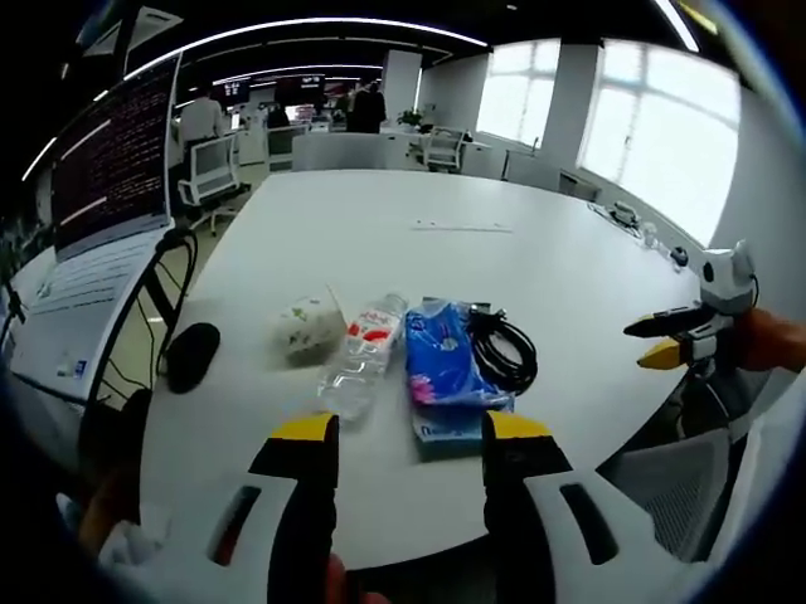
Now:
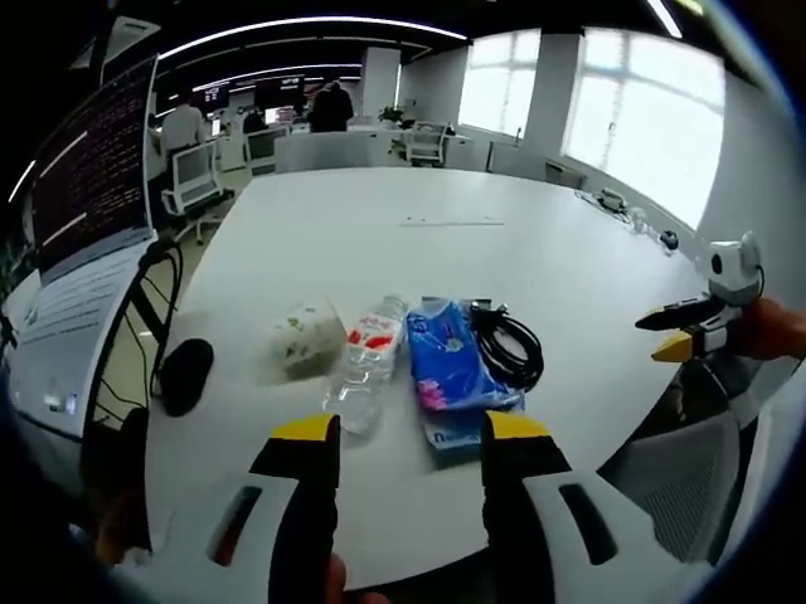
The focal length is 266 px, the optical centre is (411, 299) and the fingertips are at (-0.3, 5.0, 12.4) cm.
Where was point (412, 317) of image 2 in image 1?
[411, 316]
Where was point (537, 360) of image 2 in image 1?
[531, 365]
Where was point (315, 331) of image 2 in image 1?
[317, 322]
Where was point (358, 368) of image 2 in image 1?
[354, 358]
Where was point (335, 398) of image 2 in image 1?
[330, 385]
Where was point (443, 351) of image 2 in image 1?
[438, 350]
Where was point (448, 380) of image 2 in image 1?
[440, 377]
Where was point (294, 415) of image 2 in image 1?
[292, 401]
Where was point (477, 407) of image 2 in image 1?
[466, 404]
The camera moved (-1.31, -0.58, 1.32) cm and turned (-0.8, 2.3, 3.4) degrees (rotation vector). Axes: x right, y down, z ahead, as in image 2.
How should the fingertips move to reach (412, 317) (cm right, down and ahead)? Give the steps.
Same point in image 1: (411, 316)
Lens distortion: small
Corrected for the turn = (411, 316) rotated by (0.8, -2.3, -3.4) degrees = (401, 313)
Disparity in x = 401 - 412 = -11 px
Pixels from centre = 401 - 411 = -10 px
Depth = (focal length × move right - pixels from centre × move ahead) / disparity = (266 × (-1.31) - (-10) × 1.32) / (-11) = (-348.46 - (-13.2)) / (-11) = -335.26 / (-11) = 30.5 cm
Right of the camera = (x - centre x) × depth / focal length = (412 - 411) × 30.5 / 266 = 0.1 cm
Down from the camera = (y - centre y) × depth / focal length = (317 - 299) × 30.5 / 266 = 2.1 cm
From the fingertips = (right, down, depth) - fingertips = (0.1, 2.1, 30.5) - (-0.3, 5.0, 12.4) = (0.4, -2.9, 18.1) cm
Would closing now pinch that exact spot? no
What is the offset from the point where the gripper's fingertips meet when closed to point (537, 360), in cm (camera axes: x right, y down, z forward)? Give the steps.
Same point in image 1: (531, 365)
Lens distortion: too large to triangulate
Estimated depth ≈ 30.2 cm
Right of the camera ≈ 15.8 cm
Down from the camera ≈ 7.7 cm
From the fingertips = (right, down, depth) - fingertips = (15.8, 7.7, 30.2) - (-0.3, 5.0, 12.4) = (16.1, 2.7, 17.8) cm
Would closing now pinch that exact spot? no
